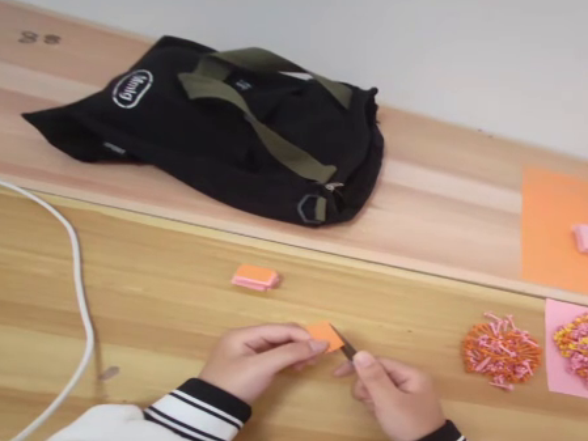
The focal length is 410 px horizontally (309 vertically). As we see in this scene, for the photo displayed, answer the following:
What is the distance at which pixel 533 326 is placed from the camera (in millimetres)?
374

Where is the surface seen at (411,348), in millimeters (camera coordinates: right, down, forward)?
(104, 154, 355)

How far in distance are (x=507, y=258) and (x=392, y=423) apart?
1.025 ft

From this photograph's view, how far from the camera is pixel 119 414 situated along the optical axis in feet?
0.839

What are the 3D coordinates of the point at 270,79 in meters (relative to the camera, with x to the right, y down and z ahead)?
(-0.017, -0.217, 0.614)

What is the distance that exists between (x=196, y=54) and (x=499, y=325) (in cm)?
52.6

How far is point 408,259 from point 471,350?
15.2 centimetres

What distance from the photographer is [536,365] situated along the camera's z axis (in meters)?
0.334

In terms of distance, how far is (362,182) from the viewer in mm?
519

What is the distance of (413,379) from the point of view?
26.8 centimetres

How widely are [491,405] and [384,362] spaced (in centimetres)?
13.3

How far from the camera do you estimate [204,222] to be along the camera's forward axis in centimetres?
47.1

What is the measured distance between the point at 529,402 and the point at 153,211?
439mm

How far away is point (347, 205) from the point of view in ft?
1.611

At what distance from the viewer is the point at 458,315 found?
38.7 cm

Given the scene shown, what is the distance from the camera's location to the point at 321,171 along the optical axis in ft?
1.709

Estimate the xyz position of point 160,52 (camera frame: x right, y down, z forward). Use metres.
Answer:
(-0.131, -0.232, 0.603)
